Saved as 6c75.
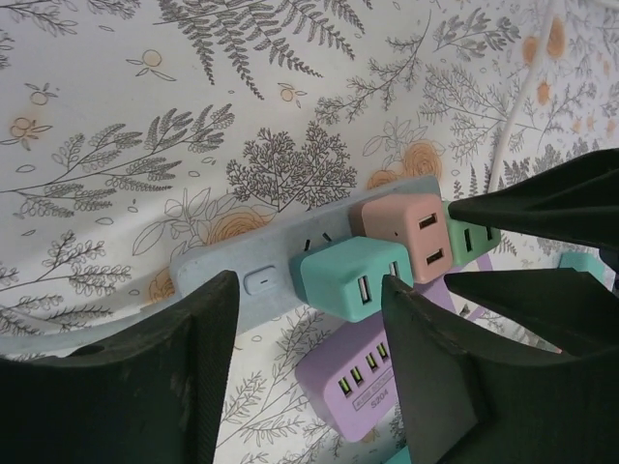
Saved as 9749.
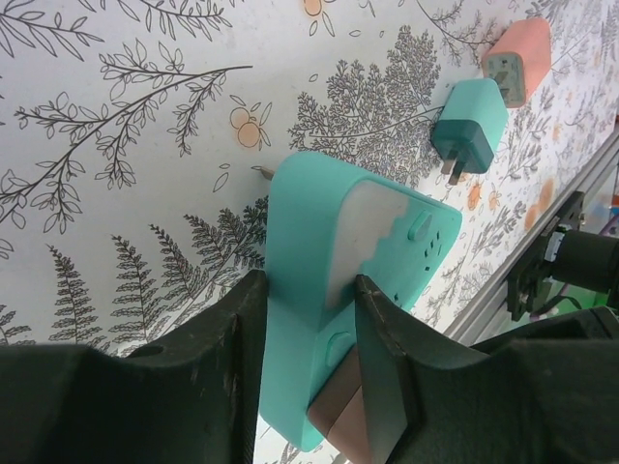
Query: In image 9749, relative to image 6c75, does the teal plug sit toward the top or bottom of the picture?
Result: Top
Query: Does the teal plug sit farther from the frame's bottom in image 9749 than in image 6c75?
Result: Yes
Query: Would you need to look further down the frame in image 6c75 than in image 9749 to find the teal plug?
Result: Yes
